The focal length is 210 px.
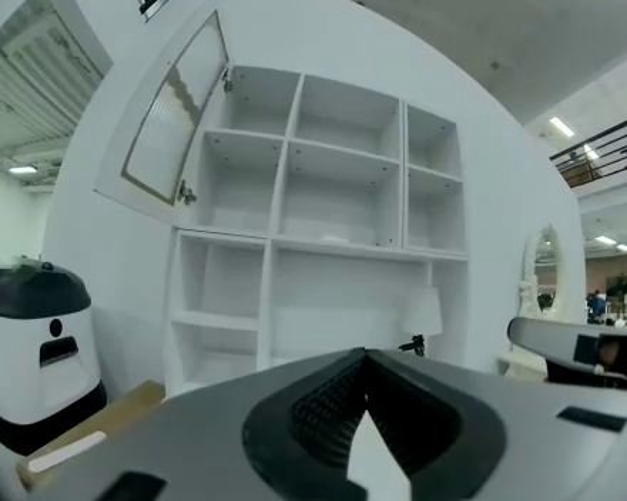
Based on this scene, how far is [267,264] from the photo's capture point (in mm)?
629

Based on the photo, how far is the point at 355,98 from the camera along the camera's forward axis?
2.580 ft

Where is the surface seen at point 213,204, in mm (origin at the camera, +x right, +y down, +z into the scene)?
(-413, -183, 863)

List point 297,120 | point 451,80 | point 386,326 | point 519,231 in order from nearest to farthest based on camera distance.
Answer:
point 297,120
point 386,326
point 519,231
point 451,80

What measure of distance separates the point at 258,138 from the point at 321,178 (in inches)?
12.97

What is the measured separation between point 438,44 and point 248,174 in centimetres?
471.4

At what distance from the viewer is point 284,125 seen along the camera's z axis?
3.048 ft

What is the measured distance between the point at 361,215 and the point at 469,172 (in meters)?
0.751

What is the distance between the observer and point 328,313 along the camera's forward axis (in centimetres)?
87.3

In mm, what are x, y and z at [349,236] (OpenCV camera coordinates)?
(153, -58, 906)

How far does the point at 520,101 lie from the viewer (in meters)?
2.503

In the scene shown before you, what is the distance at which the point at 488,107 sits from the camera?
110.7cm

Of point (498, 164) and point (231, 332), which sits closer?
point (231, 332)

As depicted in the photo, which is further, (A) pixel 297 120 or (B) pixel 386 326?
(B) pixel 386 326

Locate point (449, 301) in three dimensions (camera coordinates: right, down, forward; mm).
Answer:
(556, 221, 768)

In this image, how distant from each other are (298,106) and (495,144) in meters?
1.360

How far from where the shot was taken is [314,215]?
0.903 metres

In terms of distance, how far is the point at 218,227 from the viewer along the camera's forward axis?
0.877 m

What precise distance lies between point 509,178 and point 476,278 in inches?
31.40

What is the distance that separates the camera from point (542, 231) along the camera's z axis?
95.1 cm

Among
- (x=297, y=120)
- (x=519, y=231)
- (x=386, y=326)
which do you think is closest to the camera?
(x=297, y=120)

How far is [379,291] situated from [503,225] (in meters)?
0.922

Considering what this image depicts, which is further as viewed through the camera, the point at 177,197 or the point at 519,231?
the point at 519,231
